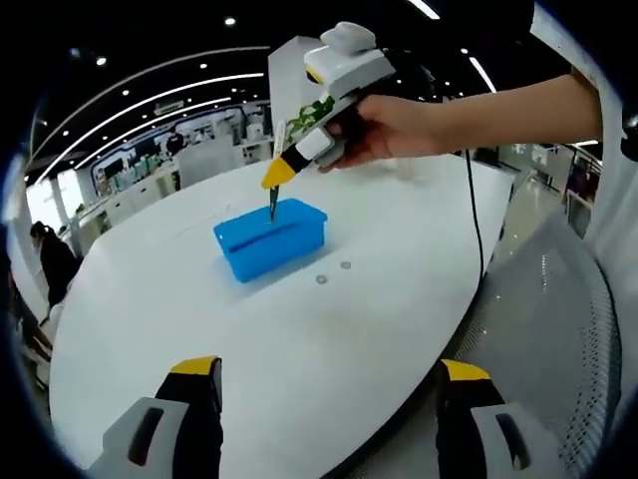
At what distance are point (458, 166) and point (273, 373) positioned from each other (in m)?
1.246

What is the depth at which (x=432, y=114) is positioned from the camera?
139mm

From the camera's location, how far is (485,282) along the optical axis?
26.5cm

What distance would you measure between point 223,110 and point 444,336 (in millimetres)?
5319

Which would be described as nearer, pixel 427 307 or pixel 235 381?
pixel 235 381

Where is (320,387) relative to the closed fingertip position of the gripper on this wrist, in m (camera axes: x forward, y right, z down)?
(0.059, -0.013, 0.066)

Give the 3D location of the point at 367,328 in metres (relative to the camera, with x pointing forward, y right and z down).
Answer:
(0.228, 0.043, 0.081)

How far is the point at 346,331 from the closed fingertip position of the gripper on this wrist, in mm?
115

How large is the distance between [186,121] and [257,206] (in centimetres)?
488.0

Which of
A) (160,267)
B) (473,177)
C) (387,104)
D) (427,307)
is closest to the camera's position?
(387,104)

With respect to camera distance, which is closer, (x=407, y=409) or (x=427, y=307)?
(x=407, y=409)

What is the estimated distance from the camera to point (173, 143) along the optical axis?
310.1 centimetres

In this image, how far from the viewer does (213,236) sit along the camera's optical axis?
412 mm

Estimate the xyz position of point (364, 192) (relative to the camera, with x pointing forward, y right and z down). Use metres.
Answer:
(0.558, 0.095, -0.182)

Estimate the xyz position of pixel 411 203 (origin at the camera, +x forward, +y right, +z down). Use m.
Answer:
(0.495, 0.207, -0.139)

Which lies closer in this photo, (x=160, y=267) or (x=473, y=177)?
(x=160, y=267)

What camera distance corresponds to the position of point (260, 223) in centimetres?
38.0

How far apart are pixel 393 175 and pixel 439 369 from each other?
72.5 centimetres

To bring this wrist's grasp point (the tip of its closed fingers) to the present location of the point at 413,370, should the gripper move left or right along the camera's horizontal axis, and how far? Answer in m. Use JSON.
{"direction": "right", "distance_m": 0.082}

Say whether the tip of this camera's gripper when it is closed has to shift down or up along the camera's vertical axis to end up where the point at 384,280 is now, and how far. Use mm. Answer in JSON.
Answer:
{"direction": "up", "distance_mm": 26}

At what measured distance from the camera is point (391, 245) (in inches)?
13.88

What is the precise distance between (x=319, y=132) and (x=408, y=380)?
9.79 inches

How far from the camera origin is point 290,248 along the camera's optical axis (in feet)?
1.046

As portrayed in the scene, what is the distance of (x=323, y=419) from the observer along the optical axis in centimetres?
14.8

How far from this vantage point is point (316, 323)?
0.776ft

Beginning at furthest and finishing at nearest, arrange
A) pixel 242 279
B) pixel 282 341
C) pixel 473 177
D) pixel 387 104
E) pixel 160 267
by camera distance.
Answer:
pixel 473 177, pixel 160 267, pixel 242 279, pixel 282 341, pixel 387 104

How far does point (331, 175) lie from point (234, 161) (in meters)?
1.290
